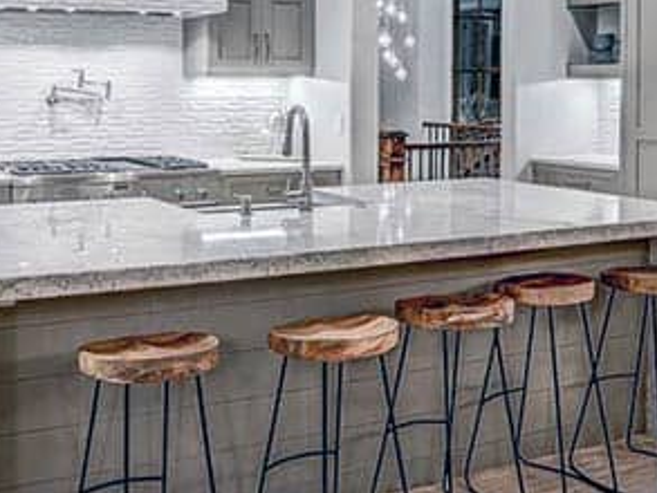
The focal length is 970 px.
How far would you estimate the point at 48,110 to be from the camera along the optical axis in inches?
207

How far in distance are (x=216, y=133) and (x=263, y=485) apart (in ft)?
10.8

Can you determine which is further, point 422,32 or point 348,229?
point 422,32

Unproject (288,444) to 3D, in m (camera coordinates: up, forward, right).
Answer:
(-0.61, 3.16, -0.15)

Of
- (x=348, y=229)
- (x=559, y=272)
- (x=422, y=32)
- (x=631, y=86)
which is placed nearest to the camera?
(x=348, y=229)

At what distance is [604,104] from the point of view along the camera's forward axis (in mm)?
6990

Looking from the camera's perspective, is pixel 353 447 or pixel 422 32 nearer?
pixel 353 447

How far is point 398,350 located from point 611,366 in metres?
1.03

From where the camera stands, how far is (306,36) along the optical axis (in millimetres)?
5939

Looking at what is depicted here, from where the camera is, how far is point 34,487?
2705 mm

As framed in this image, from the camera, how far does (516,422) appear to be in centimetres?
364

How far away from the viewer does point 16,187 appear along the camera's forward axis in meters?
4.58

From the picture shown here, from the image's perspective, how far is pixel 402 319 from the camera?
3.07 meters

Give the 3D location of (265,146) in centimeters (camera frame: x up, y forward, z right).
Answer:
(63, 614, -41)

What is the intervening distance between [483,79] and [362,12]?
4988 mm

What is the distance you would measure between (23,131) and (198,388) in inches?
119

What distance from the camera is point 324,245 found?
2765mm

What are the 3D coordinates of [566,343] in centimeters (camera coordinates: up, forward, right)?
(-33, 384, 82)

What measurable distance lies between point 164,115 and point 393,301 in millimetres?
2809

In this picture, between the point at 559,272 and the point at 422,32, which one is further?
the point at 422,32

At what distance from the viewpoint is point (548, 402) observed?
12.5 ft

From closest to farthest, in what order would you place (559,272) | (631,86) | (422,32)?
(559,272) → (631,86) → (422,32)

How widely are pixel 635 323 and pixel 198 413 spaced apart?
73.2 inches
